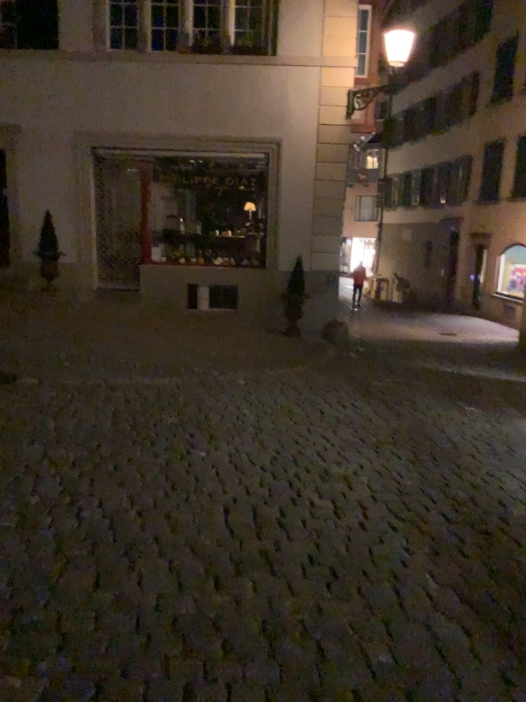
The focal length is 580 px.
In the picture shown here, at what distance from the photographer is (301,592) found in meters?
2.44

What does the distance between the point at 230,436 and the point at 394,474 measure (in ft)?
4.13

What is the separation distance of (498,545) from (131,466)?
216 cm

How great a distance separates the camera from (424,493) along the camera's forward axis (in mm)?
3648

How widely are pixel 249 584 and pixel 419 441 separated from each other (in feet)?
8.54

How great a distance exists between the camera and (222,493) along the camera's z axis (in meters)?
3.38

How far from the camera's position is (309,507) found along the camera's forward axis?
130 inches

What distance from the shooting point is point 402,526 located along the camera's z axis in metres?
3.16

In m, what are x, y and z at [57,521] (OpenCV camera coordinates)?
(-1.00, 0.87, 2.83)

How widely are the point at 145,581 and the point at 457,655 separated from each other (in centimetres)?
123

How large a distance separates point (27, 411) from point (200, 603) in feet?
9.10

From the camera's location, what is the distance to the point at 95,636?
2027 millimetres

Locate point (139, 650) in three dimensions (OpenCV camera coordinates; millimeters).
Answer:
(-415, 1042, 1976)

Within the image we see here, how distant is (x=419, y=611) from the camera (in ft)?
7.84

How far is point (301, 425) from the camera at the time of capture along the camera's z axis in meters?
4.87

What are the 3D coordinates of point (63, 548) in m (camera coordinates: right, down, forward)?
(-0.88, 0.91, 2.58)

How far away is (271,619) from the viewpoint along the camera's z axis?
2221mm
